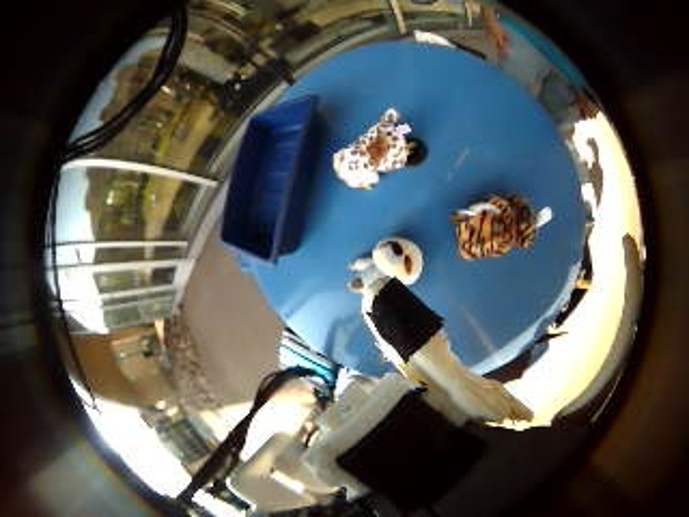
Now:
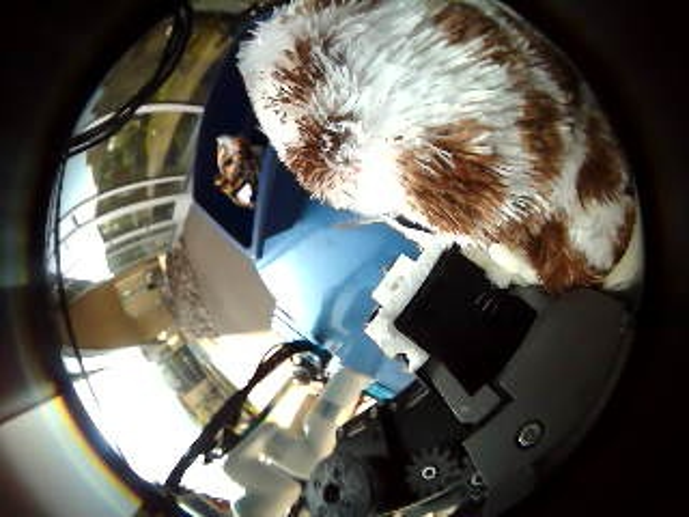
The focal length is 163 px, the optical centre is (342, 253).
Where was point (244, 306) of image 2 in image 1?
[247, 373]
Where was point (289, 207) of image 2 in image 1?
[293, 239]
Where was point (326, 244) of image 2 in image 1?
[319, 260]
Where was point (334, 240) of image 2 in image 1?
[324, 256]
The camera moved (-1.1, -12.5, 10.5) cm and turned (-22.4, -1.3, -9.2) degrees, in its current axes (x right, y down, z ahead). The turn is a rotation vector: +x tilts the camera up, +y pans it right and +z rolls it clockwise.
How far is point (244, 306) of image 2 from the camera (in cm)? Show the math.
Same point in image 1: (247, 373)
Lens distortion: too large to triangulate
Depth by eye ≈ 202.5 cm
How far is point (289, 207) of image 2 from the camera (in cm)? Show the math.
Same point in image 1: (293, 239)
Lens distortion: small
Corrected for the turn = (293, 239) rotated by (22.4, 1.3, 9.2) degrees = (300, 161)
Shift in y = 161 - 207 = -46 px
Pixels from centre = 161 - 253 = -92 px
Depth = (focal length * move down - pixels from centre * move ahead) / shift = (163 * (-12.5) - (-92) * 10.5) / (-46) = (-2037.5 - (-966)) / (-46) = -1071.5 / (-46) = 23.3 cm
